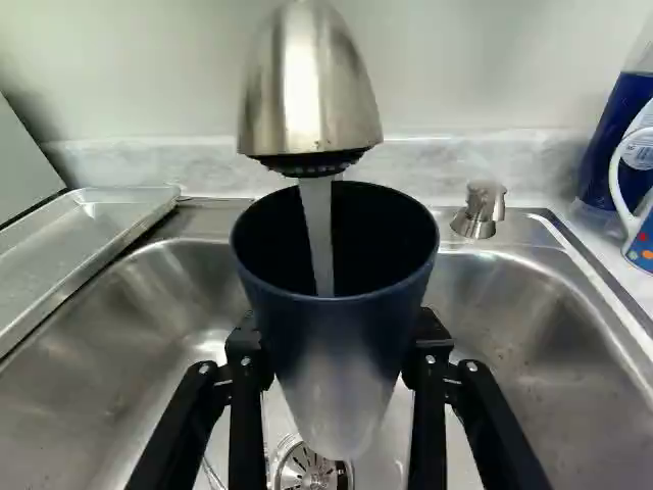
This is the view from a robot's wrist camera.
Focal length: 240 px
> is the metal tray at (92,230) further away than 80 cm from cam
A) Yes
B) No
B)
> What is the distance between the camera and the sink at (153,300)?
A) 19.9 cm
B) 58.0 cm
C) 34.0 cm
C)
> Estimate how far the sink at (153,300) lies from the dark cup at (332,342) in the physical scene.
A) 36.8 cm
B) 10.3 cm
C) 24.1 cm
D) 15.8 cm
A)
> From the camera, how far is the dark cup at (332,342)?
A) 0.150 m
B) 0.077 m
B)
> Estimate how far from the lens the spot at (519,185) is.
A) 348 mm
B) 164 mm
A)
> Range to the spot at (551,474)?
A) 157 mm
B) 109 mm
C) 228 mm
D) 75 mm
C)
